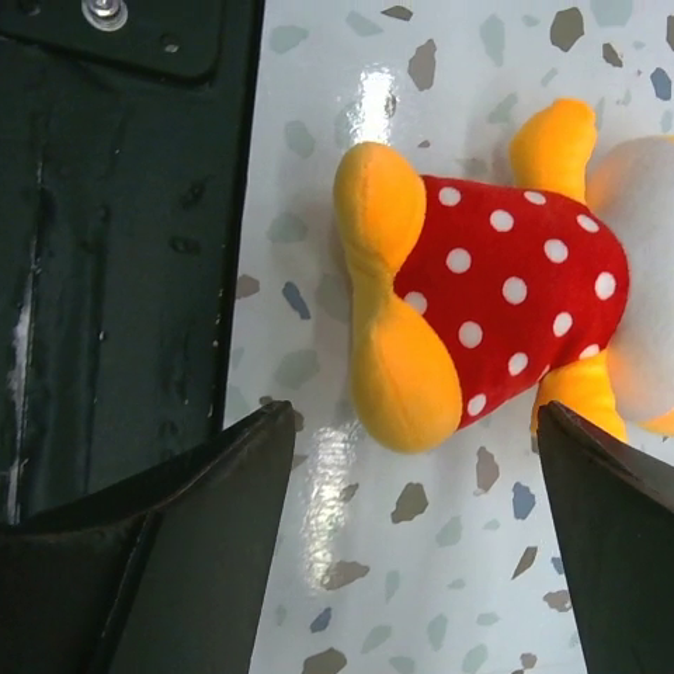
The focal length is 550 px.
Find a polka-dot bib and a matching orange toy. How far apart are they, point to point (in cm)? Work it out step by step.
Polka-dot bib: pixel (514, 274), depth ≈ 17.5 cm
Matching orange toy: pixel (629, 291), depth ≈ 18.4 cm
Difference across the image ≈ 4.0 cm
Depth difference = 18.4 - 17.5 = 0.9 cm
Total distance = sqrt(difference across the image^2 + depth difference^2) = sqrt(4.0^2 + 0.9^2) = 4.1 cm
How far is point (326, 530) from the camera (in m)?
0.229
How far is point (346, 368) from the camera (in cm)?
22.6
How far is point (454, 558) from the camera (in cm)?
25.1
